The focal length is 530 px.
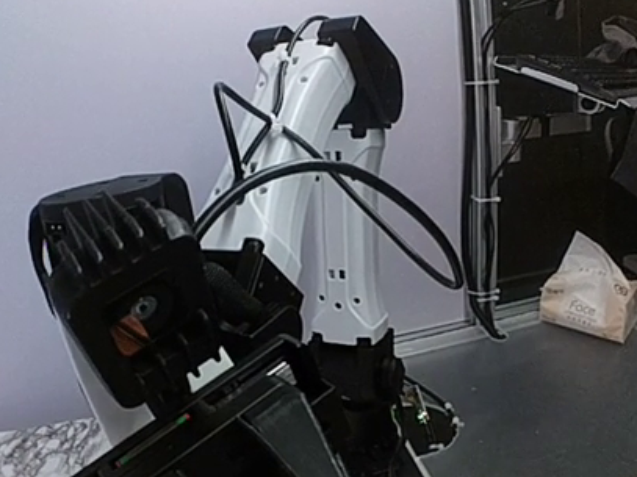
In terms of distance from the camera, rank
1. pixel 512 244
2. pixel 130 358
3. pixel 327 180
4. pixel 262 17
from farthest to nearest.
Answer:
pixel 512 244
pixel 262 17
pixel 327 180
pixel 130 358

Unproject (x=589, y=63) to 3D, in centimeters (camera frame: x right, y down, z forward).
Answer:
(37.4, -25.2, 64.8)

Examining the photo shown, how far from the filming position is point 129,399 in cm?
12.9

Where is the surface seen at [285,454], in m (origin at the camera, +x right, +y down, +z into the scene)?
(-0.010, 0.061, 0.141)

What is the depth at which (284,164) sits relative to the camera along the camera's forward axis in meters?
0.330

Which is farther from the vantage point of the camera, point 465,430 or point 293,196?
point 465,430

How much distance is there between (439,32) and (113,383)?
25.72 inches

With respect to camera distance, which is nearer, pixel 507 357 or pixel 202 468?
pixel 202 468

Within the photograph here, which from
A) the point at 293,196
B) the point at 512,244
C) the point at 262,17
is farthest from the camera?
the point at 512,244

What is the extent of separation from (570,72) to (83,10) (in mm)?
592

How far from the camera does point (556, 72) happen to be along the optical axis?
0.579 metres

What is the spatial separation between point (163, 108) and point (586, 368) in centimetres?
63.6

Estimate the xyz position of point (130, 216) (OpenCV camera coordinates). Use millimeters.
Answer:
(-42, -5, 114)

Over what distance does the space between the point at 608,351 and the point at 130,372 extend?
0.705 m

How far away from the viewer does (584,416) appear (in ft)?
1.755

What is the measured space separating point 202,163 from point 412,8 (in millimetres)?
335

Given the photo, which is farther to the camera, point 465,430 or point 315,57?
point 465,430

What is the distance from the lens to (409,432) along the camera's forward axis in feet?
1.845

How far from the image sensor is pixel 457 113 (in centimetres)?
69.5

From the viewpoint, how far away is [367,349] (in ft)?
1.529

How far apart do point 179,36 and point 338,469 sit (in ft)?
1.906

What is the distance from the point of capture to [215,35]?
1.987 feet

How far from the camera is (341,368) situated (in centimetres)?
48.1
